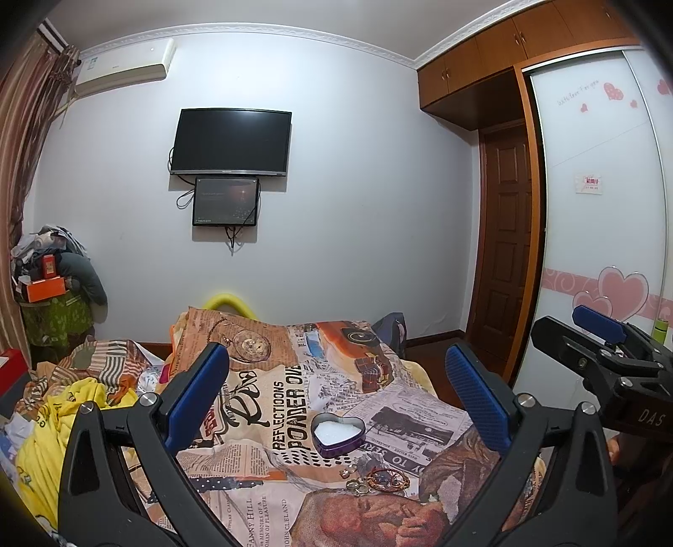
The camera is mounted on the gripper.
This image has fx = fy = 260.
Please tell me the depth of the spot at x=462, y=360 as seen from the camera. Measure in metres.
0.093 m.
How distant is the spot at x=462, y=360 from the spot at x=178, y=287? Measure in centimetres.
167.8 cm.
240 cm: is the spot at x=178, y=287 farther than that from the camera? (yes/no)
No.
